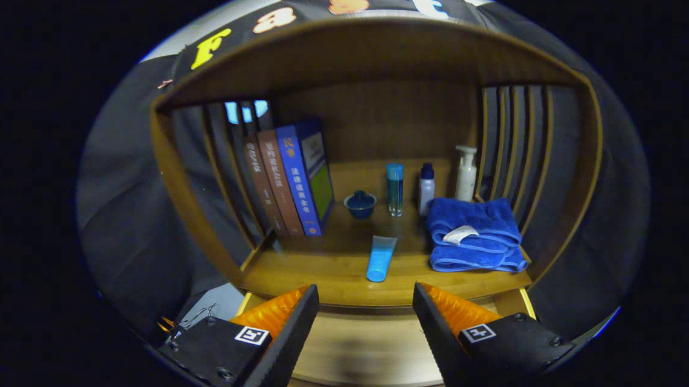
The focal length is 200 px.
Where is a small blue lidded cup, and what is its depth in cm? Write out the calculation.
Position in the image: (360, 204)
Edge pixels: (345, 198), (373, 210)
Apparent size = √((373 - 345)² + (210 - 198)²) = 30 px
Real size ≈ 7.1 cm
Distance from the camera = focal length × real size / apparent size = 200 × 7.1 / 30 = 47.3 cm
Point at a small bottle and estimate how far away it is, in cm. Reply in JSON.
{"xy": [426, 188], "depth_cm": 40.8}
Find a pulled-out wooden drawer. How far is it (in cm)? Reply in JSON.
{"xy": [368, 347], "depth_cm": 28.2}
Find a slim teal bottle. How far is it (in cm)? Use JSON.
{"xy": [394, 188], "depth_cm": 42.4}
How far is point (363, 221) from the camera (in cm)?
45.3
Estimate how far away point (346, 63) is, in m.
0.213
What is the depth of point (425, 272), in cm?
30.3
